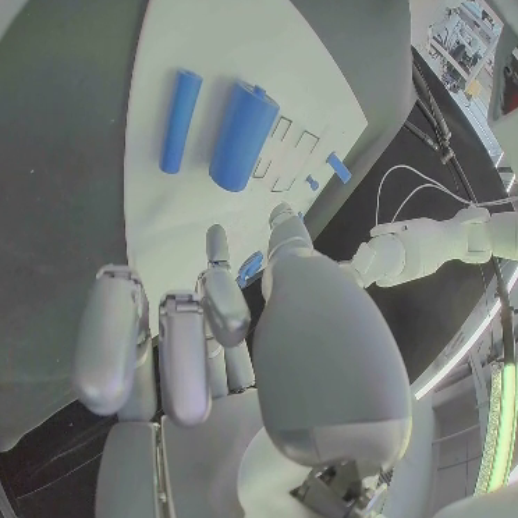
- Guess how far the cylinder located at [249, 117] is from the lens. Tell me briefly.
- Roughly 10.3 cm from the viewpoint.
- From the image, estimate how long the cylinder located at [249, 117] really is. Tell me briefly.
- 6.5 cm.
